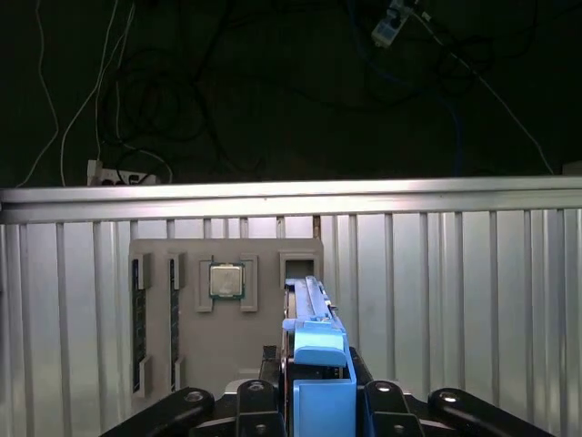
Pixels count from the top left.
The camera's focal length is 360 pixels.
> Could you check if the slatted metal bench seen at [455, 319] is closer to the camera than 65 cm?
yes
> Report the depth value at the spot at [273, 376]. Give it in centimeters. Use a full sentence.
The range from the camera to the spot at [273, 376] is 12.1 cm.
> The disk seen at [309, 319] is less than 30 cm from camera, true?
yes
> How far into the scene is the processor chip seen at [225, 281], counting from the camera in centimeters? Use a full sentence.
The z-distance from the camera to the processor chip seen at [225, 281] is 37.1 cm.
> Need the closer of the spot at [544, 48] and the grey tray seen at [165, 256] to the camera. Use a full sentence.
Out of the spot at [544, 48] and the grey tray seen at [165, 256], closest to the camera is the grey tray seen at [165, 256].
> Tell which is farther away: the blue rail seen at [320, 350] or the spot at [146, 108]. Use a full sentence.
Of the blue rail seen at [320, 350] and the spot at [146, 108], the one farther from the camera is the spot at [146, 108].
